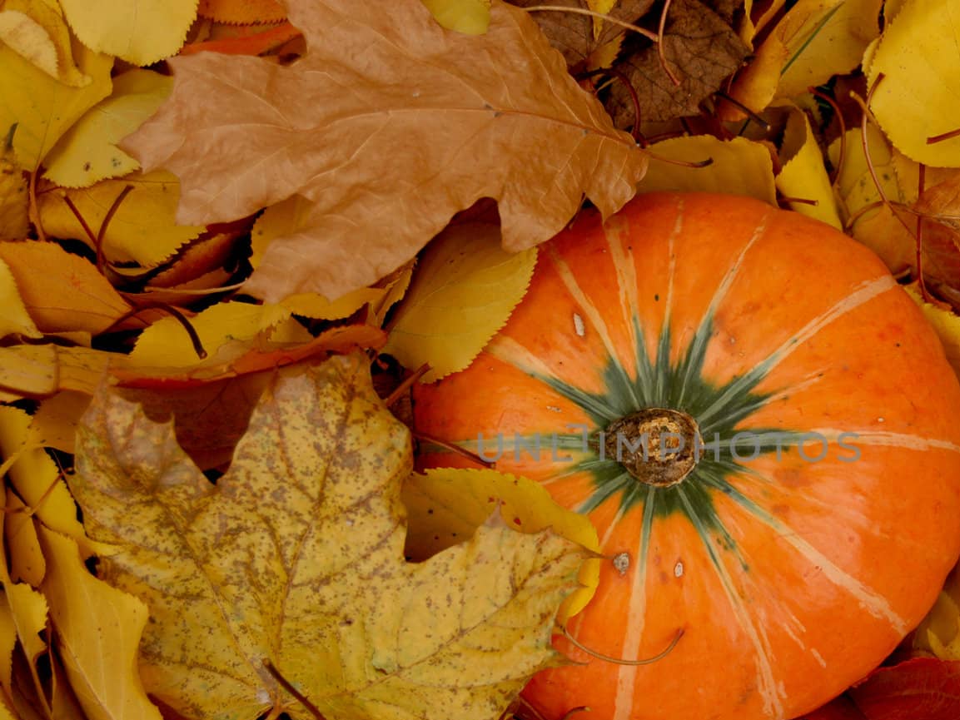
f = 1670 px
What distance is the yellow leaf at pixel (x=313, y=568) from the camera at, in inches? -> 19.9 in.
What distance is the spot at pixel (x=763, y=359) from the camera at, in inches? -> 20.9 in.
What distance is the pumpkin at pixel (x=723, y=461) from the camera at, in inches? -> 20.9 in.
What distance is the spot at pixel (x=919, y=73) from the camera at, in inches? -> 22.7 in.
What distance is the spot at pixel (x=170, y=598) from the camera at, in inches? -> 20.0 in.
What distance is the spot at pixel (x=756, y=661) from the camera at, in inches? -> 21.1 in.
